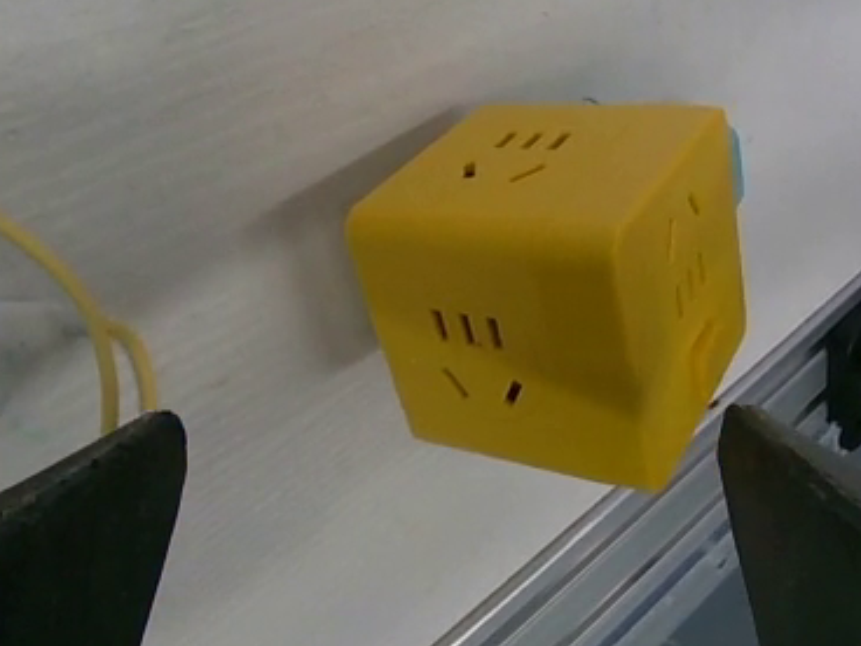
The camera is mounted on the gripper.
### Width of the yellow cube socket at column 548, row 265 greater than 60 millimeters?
yes

